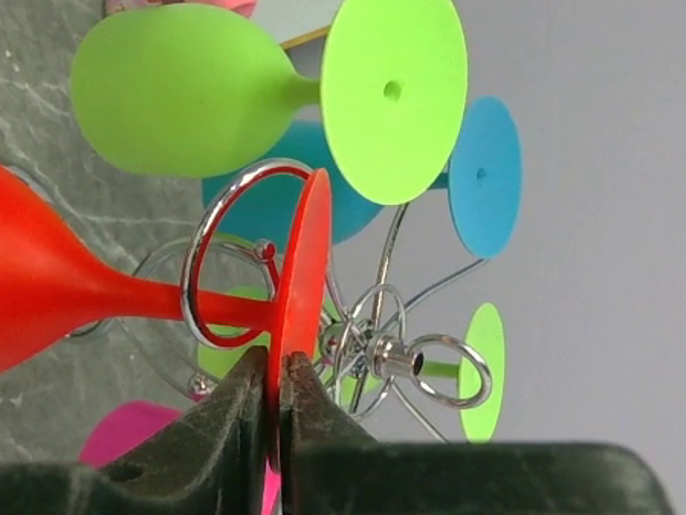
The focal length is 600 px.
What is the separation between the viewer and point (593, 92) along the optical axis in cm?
54.7

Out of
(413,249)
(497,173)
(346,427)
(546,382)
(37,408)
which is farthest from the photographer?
(413,249)

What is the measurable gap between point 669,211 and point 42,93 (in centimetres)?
52.2

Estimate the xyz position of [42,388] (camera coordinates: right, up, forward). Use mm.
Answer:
(-244, -106, 464)

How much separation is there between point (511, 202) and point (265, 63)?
0.146 metres

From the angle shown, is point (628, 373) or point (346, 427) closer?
point (346, 427)

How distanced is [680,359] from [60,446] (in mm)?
552

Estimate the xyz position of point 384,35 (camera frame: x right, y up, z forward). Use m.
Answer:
(0.013, 0.070, 0.196)

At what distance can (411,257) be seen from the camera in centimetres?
67.8

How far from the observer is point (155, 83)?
24.2 centimetres

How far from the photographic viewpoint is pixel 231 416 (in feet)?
0.329

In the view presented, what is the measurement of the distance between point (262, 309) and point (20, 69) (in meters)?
0.371

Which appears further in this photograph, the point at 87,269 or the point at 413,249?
the point at 413,249

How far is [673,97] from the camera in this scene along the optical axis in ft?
1.699

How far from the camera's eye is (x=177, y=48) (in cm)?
23.8

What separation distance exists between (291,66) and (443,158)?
70 millimetres

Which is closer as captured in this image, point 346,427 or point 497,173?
point 346,427

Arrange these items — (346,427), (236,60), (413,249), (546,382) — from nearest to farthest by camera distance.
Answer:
(346,427), (236,60), (546,382), (413,249)

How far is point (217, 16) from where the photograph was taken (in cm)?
24.4

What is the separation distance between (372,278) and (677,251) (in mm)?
310

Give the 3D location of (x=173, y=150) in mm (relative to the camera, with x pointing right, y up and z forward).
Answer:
(-74, 46, 259)

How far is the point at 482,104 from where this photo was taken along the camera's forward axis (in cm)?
28.0

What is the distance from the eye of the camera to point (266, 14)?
0.546m
